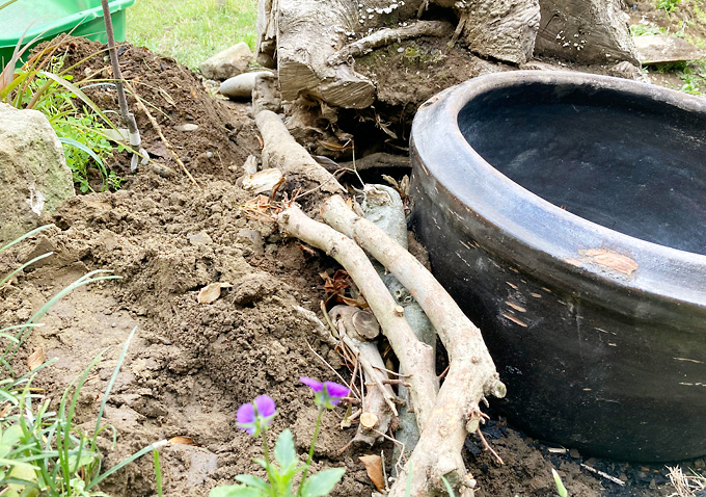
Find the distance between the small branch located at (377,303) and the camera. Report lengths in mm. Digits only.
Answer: 1036
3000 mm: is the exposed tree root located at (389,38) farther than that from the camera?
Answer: Nope.
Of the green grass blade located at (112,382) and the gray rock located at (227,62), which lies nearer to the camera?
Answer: green grass blade
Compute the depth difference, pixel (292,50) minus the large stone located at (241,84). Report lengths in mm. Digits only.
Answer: -513
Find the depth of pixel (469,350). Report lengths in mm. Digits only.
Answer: 927
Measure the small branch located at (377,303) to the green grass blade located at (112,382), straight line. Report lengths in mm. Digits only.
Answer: 356
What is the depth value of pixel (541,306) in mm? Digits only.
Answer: 952
